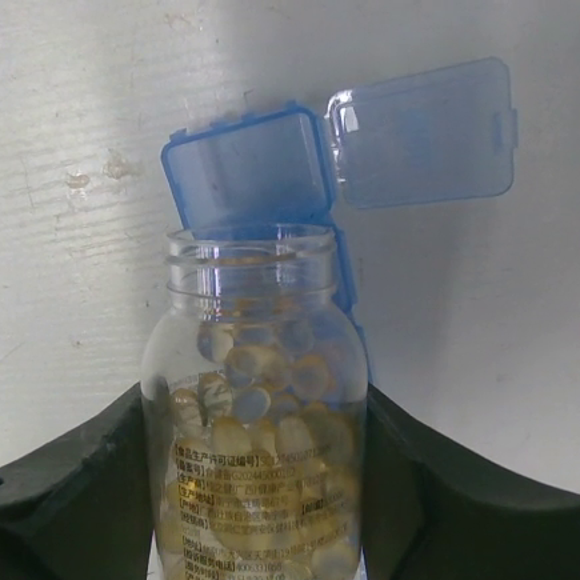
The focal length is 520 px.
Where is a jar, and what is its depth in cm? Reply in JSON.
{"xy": [256, 370], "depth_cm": 10.0}
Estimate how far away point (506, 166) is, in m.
0.109
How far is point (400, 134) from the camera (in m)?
0.116
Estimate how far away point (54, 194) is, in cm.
15.3
